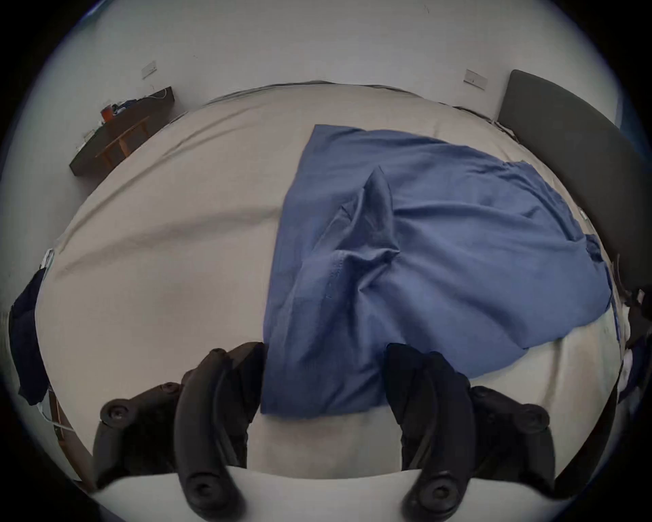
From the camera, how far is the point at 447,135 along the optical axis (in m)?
0.33

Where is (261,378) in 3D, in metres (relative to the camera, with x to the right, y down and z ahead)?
(-0.037, 0.067, 0.093)

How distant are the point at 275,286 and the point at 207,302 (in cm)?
5.2

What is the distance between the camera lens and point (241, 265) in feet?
0.44

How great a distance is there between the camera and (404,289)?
0.12m

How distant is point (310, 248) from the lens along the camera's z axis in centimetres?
14.0

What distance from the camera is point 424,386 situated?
64mm

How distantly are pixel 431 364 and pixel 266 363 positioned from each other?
0.282 ft

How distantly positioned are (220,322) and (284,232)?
0.08 metres

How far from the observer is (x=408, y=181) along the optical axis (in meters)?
0.19

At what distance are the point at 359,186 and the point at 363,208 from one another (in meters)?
0.03

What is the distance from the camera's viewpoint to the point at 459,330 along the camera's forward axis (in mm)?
100

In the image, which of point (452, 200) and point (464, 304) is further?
point (452, 200)

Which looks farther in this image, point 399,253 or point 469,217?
point 469,217

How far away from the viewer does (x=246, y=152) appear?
24.2 cm

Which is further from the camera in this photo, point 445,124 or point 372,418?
point 445,124

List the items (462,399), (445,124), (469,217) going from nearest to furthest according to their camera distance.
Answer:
(462,399) < (469,217) < (445,124)

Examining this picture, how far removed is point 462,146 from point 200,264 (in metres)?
0.43

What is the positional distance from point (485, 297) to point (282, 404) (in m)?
0.15

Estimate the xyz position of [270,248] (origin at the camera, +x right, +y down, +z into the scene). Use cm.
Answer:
(-4.2, -1.0, 14.2)

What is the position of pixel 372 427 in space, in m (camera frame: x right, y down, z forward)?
(0.026, 0.094, 0.081)

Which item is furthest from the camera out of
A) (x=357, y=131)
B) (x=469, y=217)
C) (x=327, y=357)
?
(x=357, y=131)

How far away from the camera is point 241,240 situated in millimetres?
147
